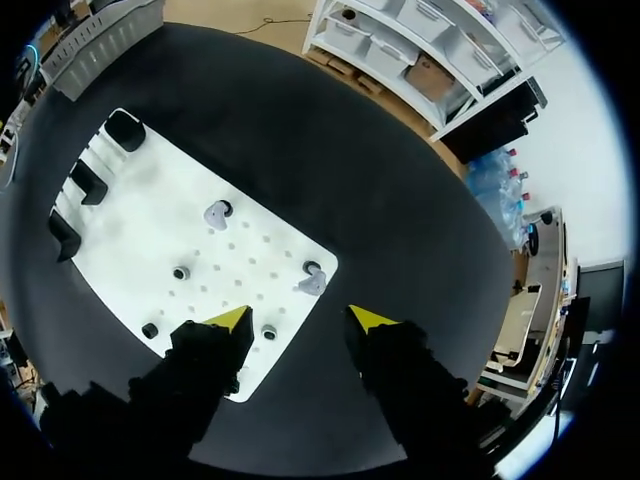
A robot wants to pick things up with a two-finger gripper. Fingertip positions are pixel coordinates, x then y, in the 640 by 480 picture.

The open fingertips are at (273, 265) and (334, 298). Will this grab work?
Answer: Yes

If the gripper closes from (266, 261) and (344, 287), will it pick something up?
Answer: Yes

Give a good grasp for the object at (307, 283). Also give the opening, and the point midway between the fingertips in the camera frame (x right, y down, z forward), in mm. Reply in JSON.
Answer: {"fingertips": [[285, 256], [327, 305]], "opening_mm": 50, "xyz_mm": [0, 36, 155]}

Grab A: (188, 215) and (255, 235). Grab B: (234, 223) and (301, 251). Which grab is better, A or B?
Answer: A

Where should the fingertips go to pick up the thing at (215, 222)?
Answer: [[197, 225], [243, 218]]

